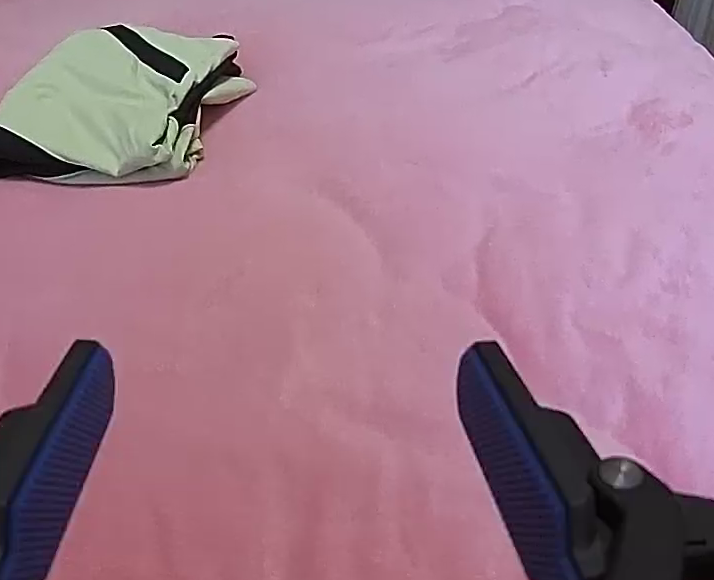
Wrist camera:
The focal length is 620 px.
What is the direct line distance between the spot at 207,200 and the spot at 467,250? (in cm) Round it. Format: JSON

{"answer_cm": 23}

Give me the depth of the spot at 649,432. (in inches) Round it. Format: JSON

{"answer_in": 14}

